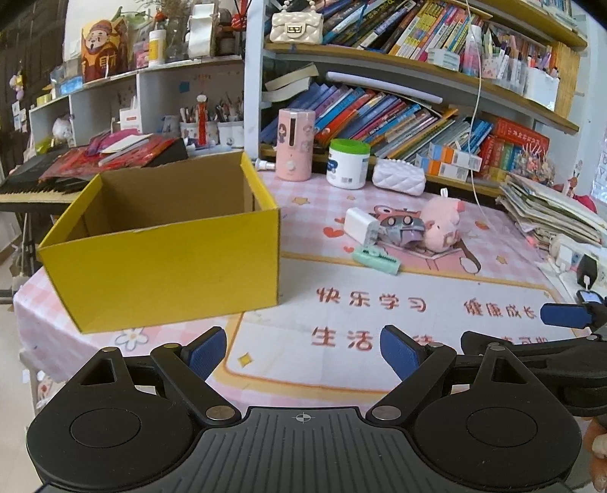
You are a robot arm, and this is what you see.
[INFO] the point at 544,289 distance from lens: 37.8cm
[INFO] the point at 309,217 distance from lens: 50.3cm
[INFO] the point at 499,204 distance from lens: 66.4cm
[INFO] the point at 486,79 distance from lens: 50.8cm
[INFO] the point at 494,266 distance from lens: 42.5cm
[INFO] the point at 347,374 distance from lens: 25.4cm
